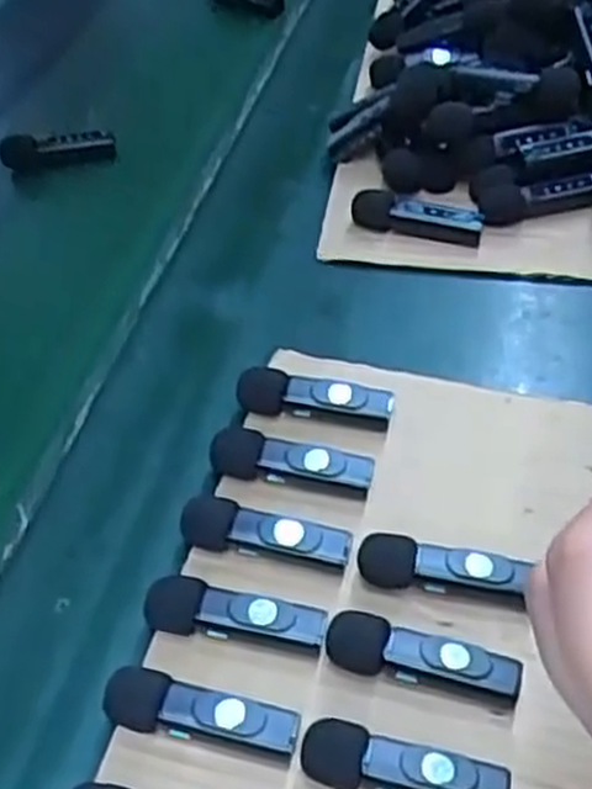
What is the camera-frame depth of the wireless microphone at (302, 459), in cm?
37.7
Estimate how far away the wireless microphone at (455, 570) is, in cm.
34.4
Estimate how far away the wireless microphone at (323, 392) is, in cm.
39.8
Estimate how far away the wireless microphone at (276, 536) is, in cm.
35.6
